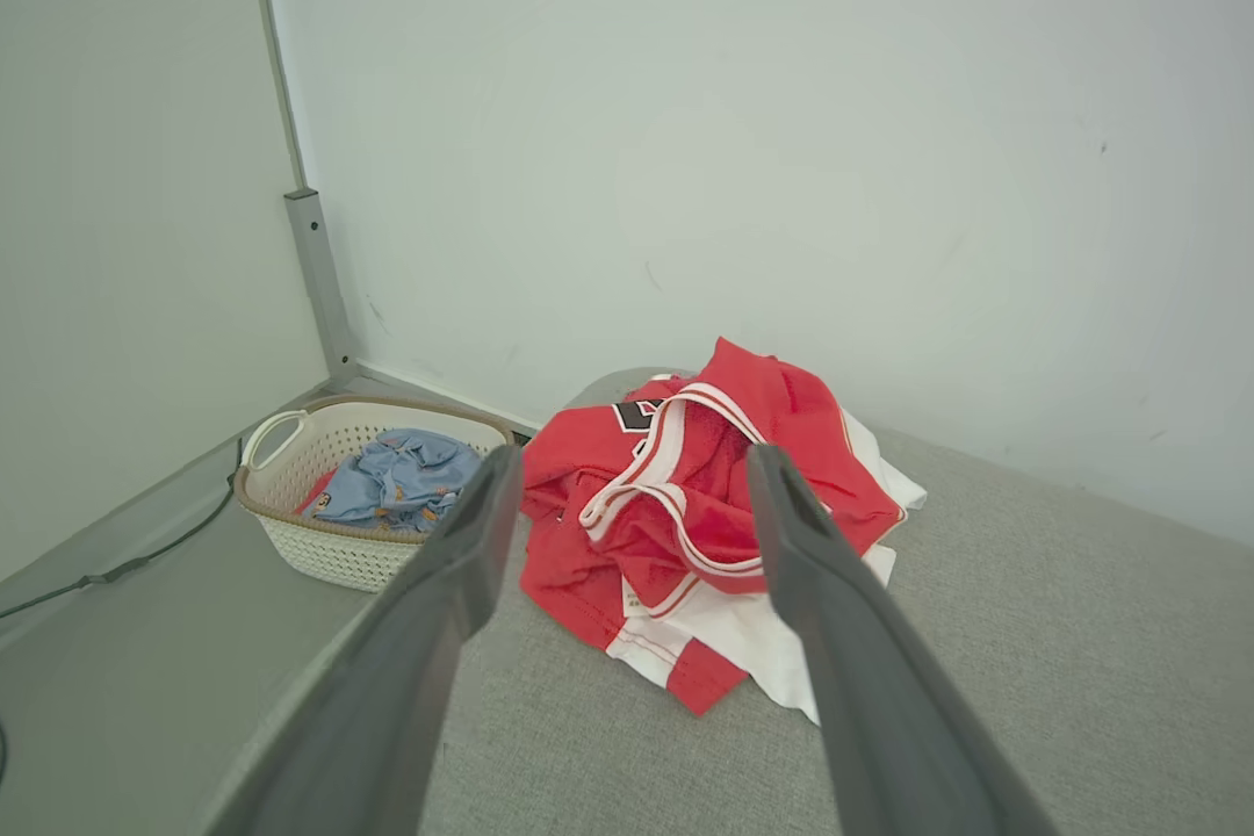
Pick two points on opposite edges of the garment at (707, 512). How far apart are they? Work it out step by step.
True size ≈ 19.7 cm
Edges: (630, 664), (782, 364)
Size in pixels = √((782 − 630)² + (664 − 364)²) = 336 px
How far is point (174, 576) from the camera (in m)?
0.68
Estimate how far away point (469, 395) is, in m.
0.90
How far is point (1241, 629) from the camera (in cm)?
32.3
